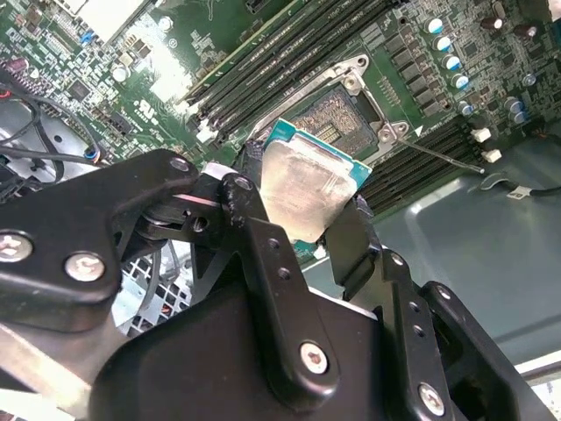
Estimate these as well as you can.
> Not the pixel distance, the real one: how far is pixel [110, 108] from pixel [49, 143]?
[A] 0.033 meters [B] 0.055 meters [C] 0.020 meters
B
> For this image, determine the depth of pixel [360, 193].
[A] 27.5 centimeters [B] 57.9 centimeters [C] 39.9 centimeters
A
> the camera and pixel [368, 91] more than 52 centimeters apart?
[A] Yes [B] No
B
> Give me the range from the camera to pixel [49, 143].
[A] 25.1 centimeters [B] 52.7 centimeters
A
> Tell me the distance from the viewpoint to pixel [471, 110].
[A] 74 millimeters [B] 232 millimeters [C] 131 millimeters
B
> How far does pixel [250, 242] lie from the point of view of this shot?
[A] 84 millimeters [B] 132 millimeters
A
